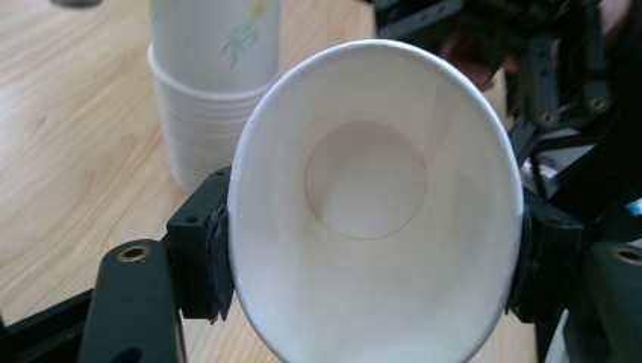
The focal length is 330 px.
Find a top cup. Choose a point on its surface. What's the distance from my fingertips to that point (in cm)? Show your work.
Where the fingertips would meet: at (349, 203), depth: about 11.4 cm
Top cup: at (215, 35), depth: about 14.8 cm
Forward = object depth - fingertip depth = 14.8 - 11.4 = 3.4 cm
Right of the fingertips: about -5.7 cm
Down from the fingertips: about -7.4 cm
Total distance = sqrt(forward^2 + right^2 + down^2) = sqrt(3.4^2 + (-5.7)^2 + (-7.4)^2) = 9.9 cm
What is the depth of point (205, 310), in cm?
7.3
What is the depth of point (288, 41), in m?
0.393
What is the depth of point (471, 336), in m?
0.073
